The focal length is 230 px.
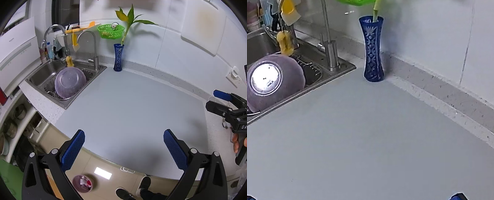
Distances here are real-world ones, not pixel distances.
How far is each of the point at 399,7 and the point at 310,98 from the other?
0.33 meters

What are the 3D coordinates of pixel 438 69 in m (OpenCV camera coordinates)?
(0.164, -0.078, 0.531)

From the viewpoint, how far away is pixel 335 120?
0.51 m

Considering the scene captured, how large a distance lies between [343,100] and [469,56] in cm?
32.0

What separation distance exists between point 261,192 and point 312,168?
0.11m

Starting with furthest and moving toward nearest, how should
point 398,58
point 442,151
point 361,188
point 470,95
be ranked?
point 398,58 → point 470,95 → point 442,151 → point 361,188

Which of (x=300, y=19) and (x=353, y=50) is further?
(x=300, y=19)

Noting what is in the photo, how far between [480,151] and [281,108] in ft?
1.60

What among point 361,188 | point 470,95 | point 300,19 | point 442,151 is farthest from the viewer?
point 300,19

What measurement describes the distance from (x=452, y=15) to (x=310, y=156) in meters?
0.41

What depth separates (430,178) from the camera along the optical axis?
1.257ft

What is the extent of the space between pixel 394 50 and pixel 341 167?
1.182 feet

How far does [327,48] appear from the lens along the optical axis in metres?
0.65

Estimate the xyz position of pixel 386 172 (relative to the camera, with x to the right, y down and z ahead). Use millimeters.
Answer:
(30, 132, 397)

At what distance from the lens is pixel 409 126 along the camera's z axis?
490 mm

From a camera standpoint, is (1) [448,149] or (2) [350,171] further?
(1) [448,149]

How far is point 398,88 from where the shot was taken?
1.979 feet

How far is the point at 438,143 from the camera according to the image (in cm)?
44.9

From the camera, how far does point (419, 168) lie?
402 millimetres

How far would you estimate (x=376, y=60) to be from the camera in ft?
1.95

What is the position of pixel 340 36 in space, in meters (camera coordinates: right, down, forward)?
(-0.100, -0.224, 0.769)

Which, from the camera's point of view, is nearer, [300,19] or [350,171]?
[350,171]

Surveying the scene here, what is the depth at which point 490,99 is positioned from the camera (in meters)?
0.45
